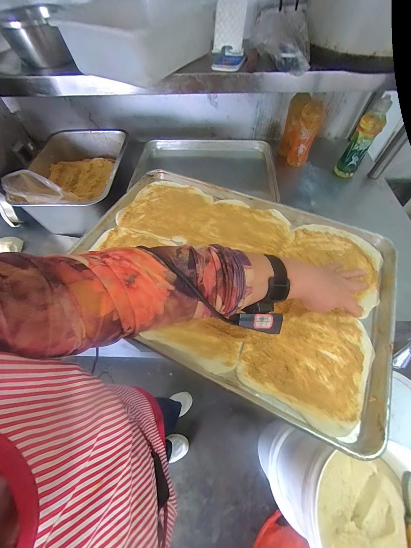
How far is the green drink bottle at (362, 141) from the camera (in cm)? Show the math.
Endpoints: (389, 94), (339, 177)
Actual span ≈ 32.3 cm
Span in pixels = √((389 - 339)² + (177 - 94)²) = 97 px
Focal length ≈ 210 px
Depth = focal length · actual span / span in pixels = 210 · 32.3 / 97 = 69.9 cm
